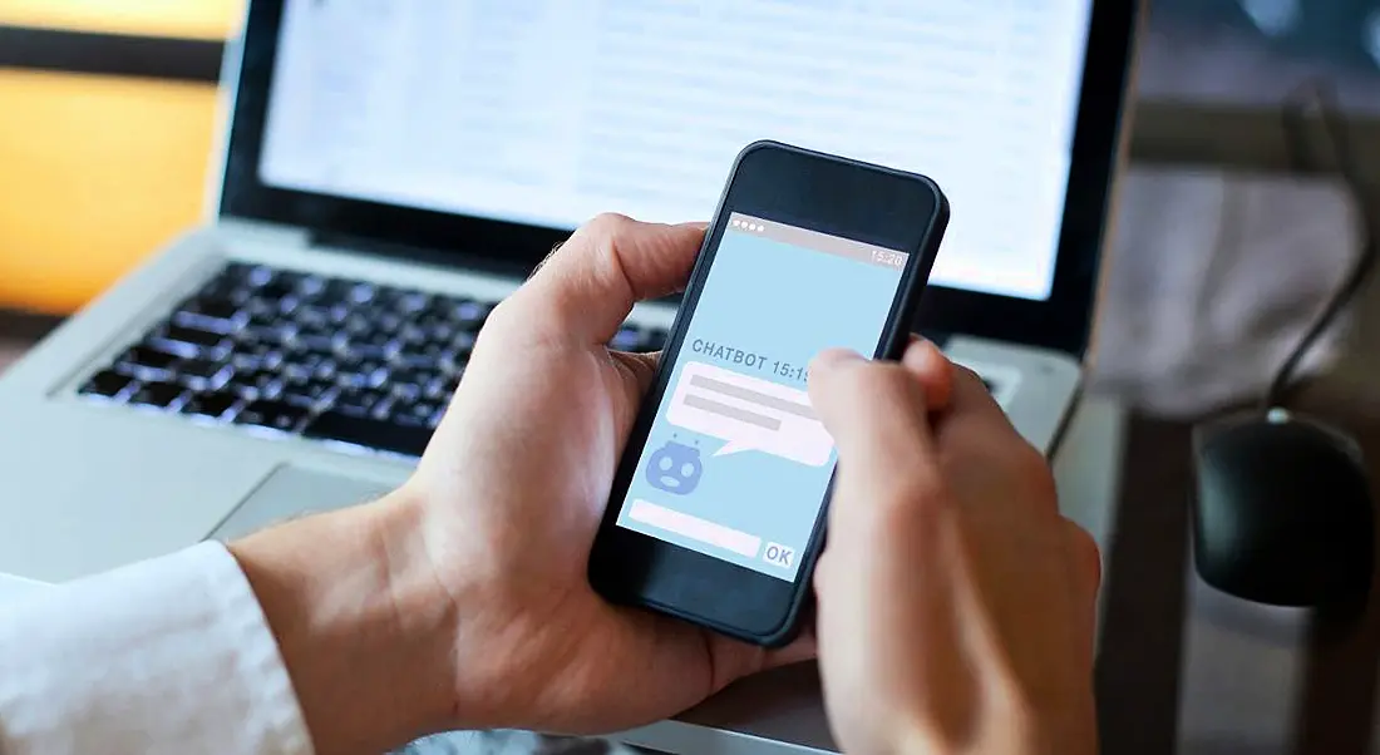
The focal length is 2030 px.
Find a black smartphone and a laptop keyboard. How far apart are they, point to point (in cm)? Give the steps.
Black smartphone: pixel (750, 386), depth ≈ 53.0 cm
Laptop keyboard: pixel (313, 358), depth ≈ 64.7 cm
Offset in the image plane ≈ 13.7 cm
Depth offset = 64.7 - 53.0 = 11.7 cm
Distance = sqrt(offset in the image plane^2 + depth offset^2) = sqrt(13.7^2 + 11.7^2) = 18.0 cm
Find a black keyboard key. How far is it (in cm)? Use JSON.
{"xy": [369, 433], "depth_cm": 60.8}
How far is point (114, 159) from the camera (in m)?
0.813
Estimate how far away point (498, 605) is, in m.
0.518
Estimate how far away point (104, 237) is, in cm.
81.7
